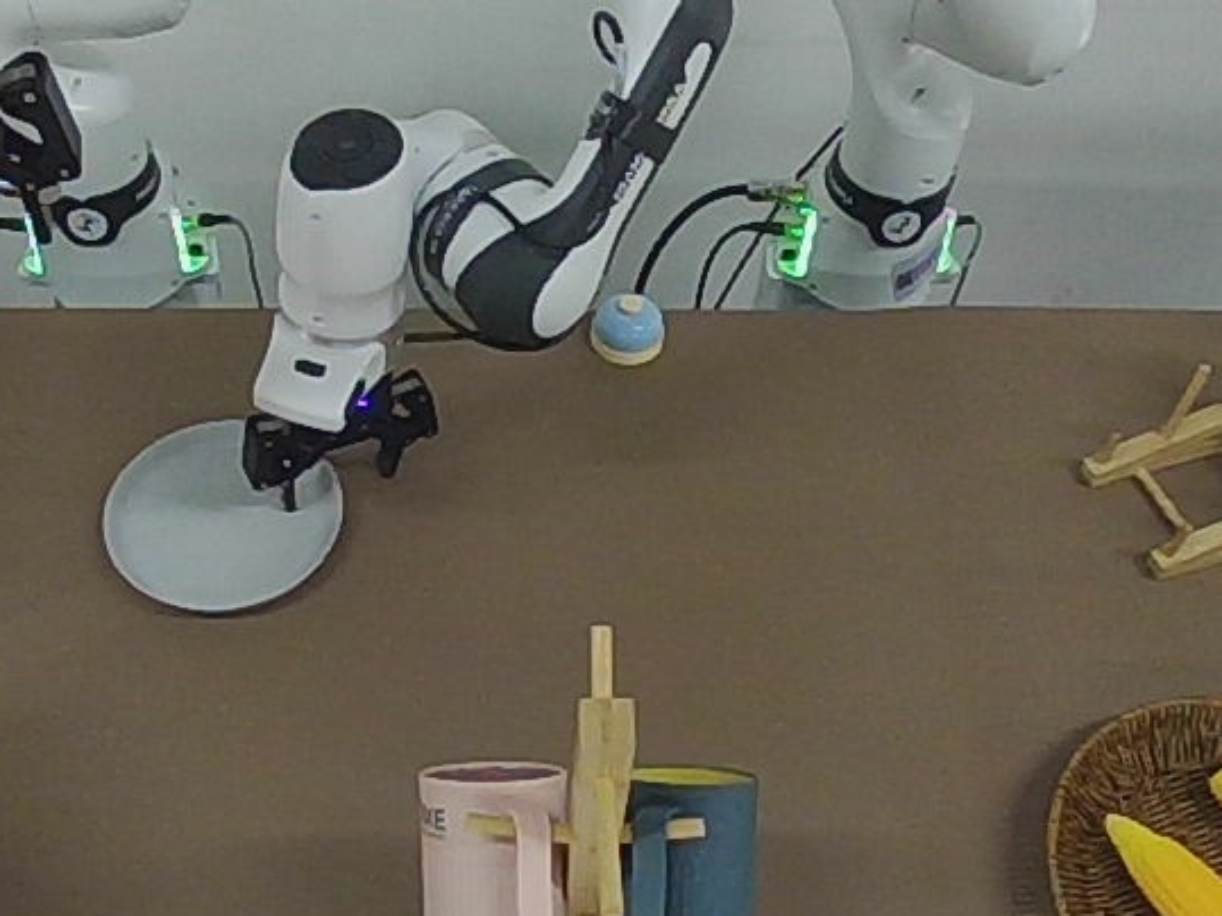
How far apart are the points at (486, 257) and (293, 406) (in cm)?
16.7
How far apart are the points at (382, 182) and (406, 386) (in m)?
0.247
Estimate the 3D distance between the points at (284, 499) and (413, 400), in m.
0.134
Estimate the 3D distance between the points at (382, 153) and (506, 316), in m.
0.127
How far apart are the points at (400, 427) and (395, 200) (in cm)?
27.9
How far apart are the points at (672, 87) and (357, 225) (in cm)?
21.2
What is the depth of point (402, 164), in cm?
85.6
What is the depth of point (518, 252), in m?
0.868
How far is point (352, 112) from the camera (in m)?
0.869
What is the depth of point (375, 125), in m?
0.859
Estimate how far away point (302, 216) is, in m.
0.859
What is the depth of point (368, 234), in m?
0.864
